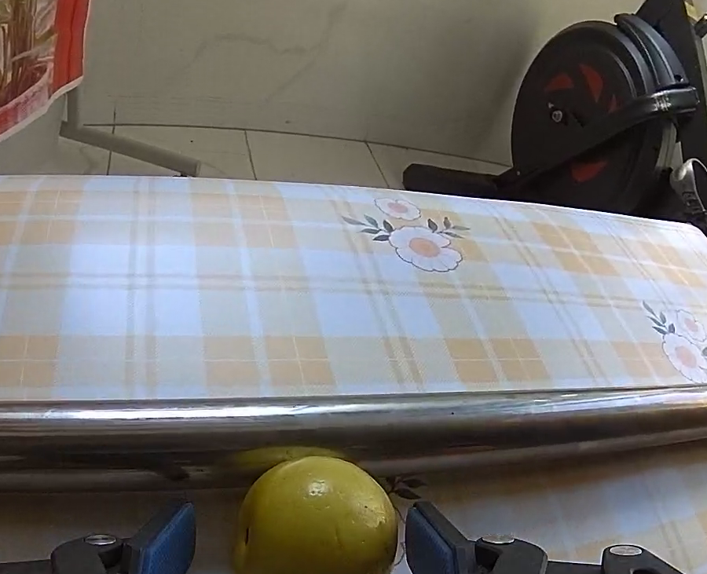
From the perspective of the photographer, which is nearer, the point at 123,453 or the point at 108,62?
the point at 123,453

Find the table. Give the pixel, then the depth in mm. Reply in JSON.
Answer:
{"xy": [151, 330], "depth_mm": 216}

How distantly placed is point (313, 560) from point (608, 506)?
150 mm

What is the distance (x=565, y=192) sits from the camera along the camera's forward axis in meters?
1.141

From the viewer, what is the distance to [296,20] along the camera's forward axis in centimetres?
114.9

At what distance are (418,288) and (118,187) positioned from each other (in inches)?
6.22

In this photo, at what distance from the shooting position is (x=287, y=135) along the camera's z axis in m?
1.334

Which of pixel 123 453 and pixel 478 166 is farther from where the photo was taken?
pixel 478 166

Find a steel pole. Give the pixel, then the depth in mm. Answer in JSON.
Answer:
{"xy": [229, 420], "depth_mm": 163}

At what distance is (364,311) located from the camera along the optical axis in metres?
0.257

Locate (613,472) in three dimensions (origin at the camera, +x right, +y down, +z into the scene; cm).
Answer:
(11.3, 7.5, 22.7)

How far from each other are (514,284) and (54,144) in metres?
0.947

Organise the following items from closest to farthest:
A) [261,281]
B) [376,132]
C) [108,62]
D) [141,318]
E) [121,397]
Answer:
[121,397] < [141,318] < [261,281] < [108,62] < [376,132]

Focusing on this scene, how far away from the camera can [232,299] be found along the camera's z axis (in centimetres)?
24.1

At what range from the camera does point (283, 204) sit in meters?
0.304

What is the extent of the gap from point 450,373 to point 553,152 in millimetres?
1040

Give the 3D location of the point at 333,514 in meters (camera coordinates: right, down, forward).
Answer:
(-0.004, 0.051, 0.126)

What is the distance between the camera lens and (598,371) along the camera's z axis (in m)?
0.274

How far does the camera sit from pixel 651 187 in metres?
0.942
